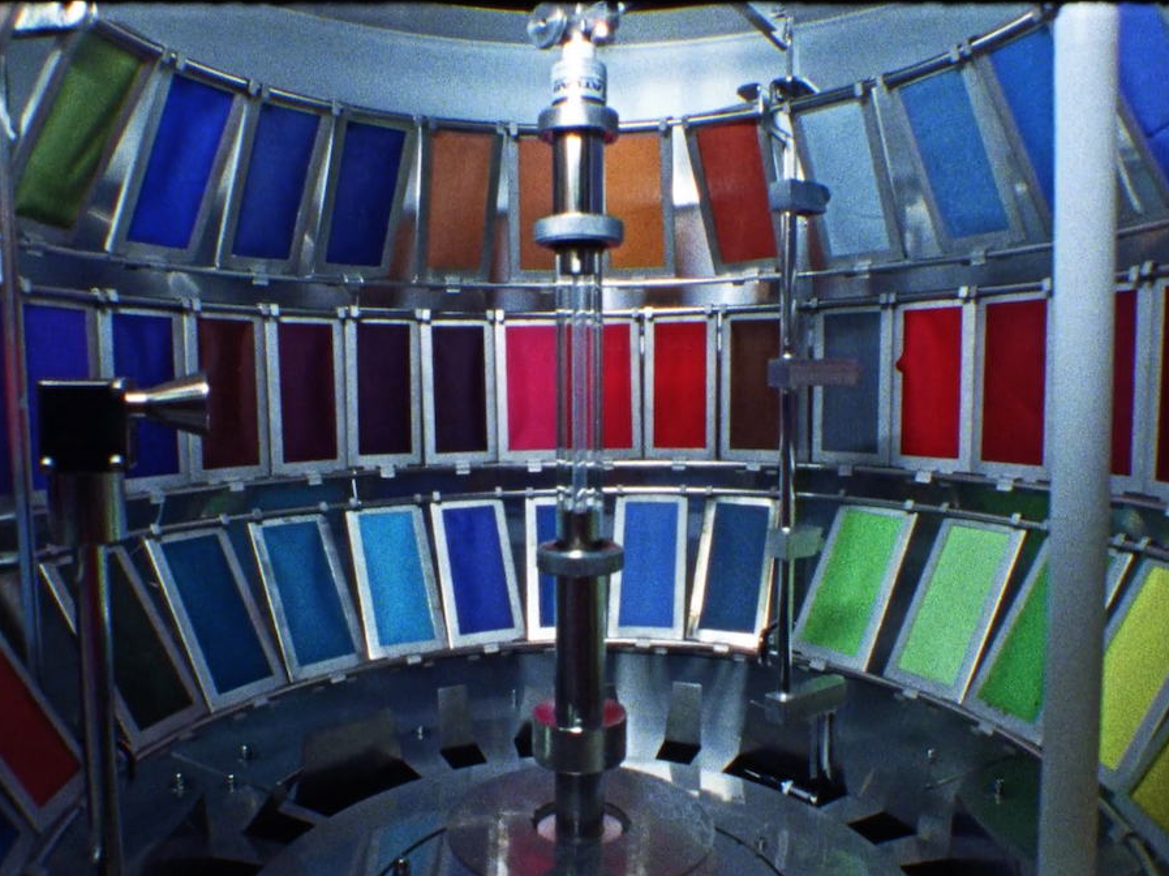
Query: Depth reading at the green fabric panel at pixel x=76, y=133? Tell me briefly.
Result: I'd say 0.726 metres.
Query: Could you tell me how far apart the green fabric panel at pixel x=76, y=133 and the light blue panel at pixel x=846, y=177 really are? Tell me briefly.
Result: They're about 0.660 metres apart.
Query: How wide must the gripper open to fit around the light blue panel at pixel x=846, y=177? Tell me briefly.
Result: Looks like 0.058 metres.
Query: Estimate the actual length of the light blue panel at pixel x=846, y=177. Tell me briefly.
Result: close to 0.139 metres
Query: Find the depth of the colored fabric swatch at pixel x=4, y=707. Tell me briefly.
Result: Somewhere near 0.599 metres.
Query: Please work out how wide the green fabric panel at pixel x=76, y=133 is. Tell me briefly.
Result: Probably around 0.046 metres.
